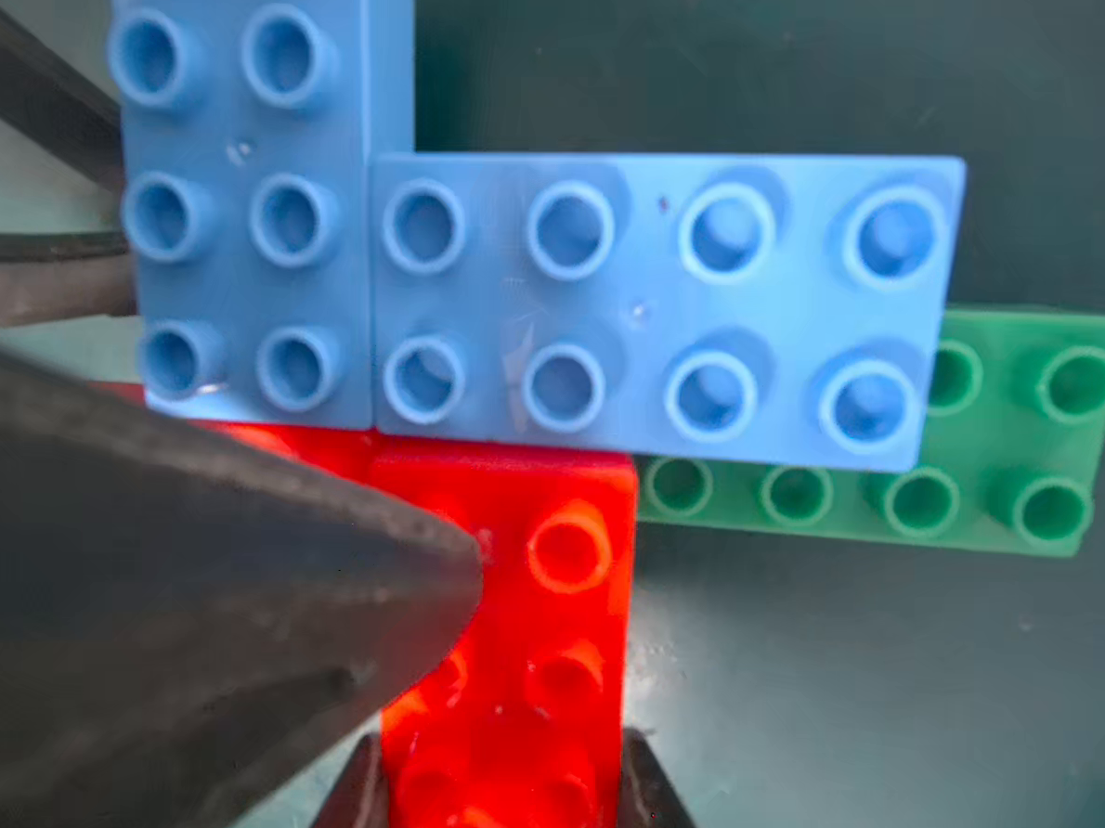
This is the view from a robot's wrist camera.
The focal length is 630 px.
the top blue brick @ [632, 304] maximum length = 6 centimetres.
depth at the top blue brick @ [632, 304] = 7 centimetres.
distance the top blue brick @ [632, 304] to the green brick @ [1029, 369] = 6 centimetres.
